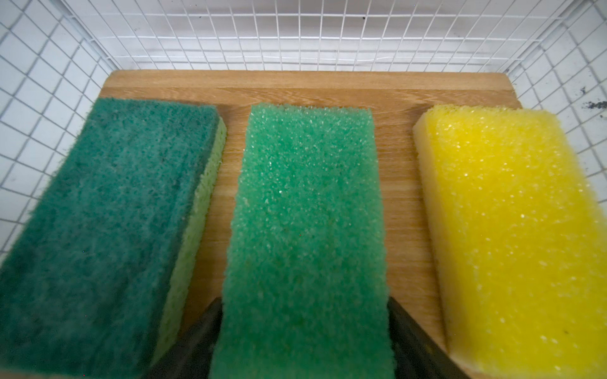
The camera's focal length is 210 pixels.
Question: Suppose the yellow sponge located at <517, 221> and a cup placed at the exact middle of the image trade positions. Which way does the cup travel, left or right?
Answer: right

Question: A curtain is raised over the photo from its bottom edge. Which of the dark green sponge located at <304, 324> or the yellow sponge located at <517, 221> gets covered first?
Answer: the dark green sponge

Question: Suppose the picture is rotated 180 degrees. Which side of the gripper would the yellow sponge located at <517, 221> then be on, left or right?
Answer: left

